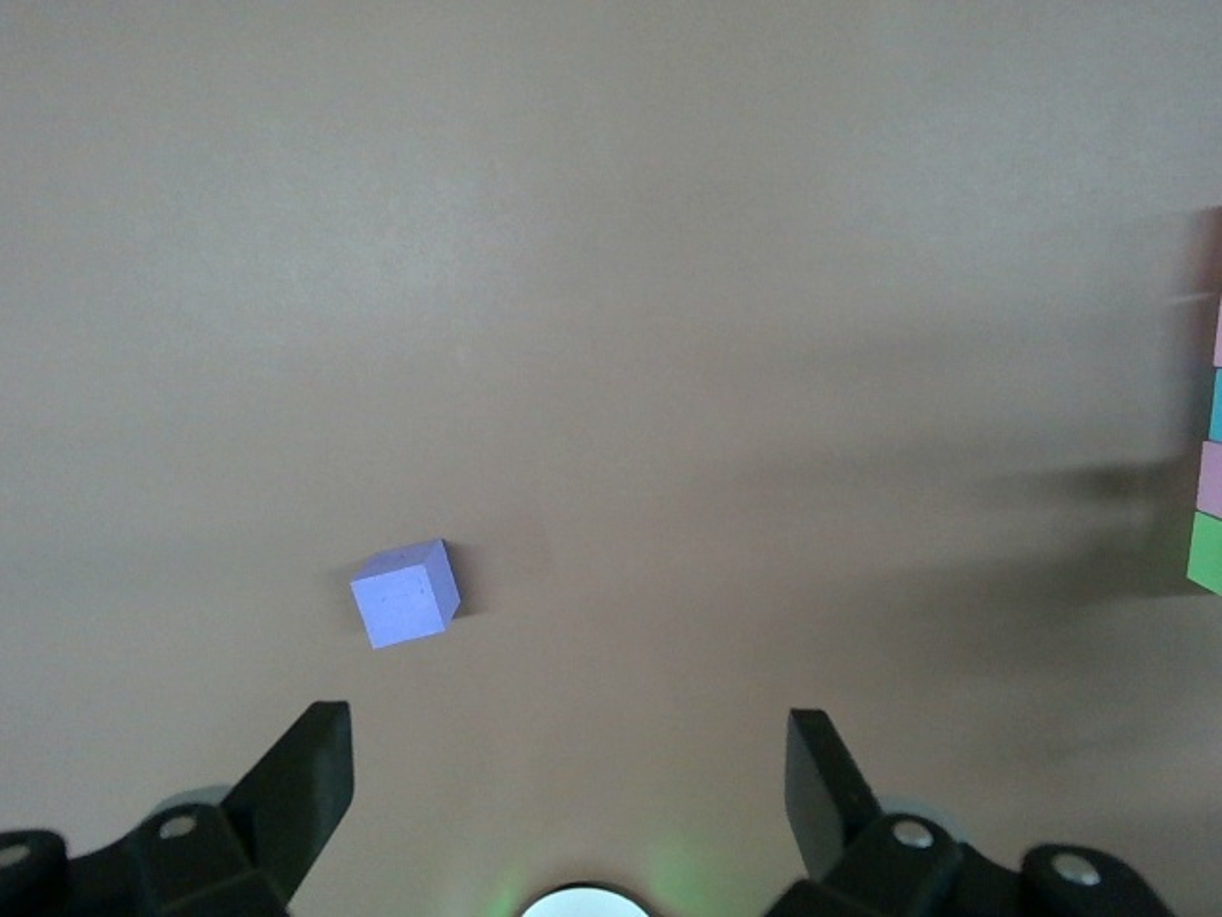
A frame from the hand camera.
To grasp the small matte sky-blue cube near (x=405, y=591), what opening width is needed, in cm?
~7.5cm
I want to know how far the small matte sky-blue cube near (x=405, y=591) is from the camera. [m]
~0.576m
